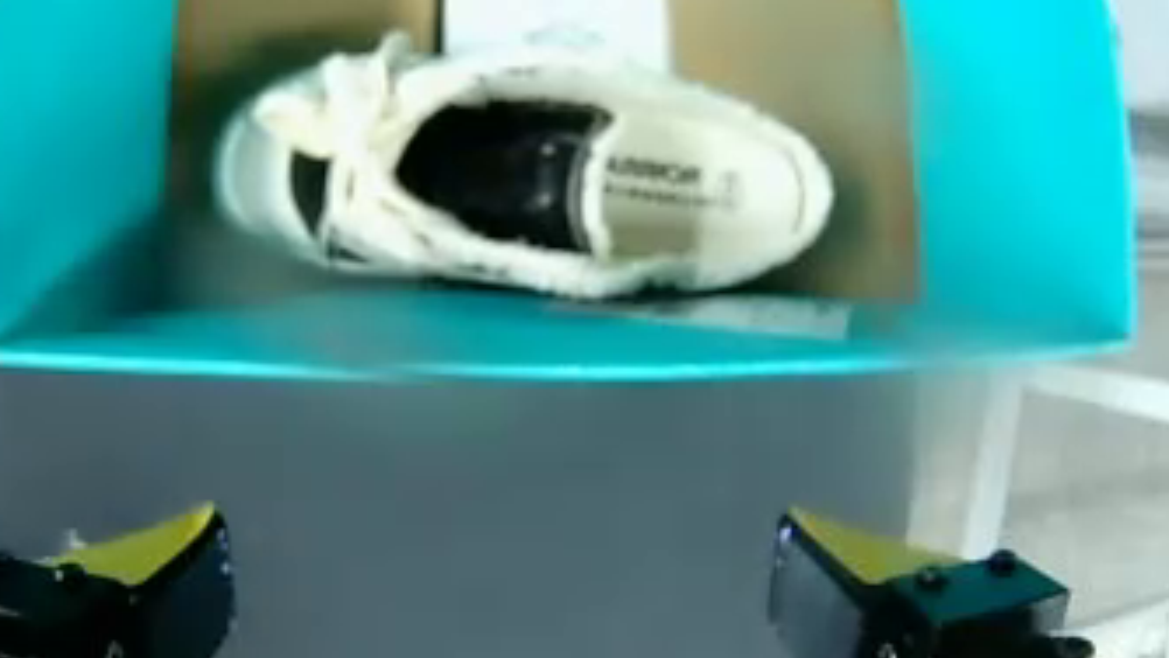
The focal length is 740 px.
Edge to edge, how wide is the shoe at 565,173?
A: 14.5 cm
B: 8.5 cm
C: 24.6 cm
D: 5.0 cm
Answer:
B
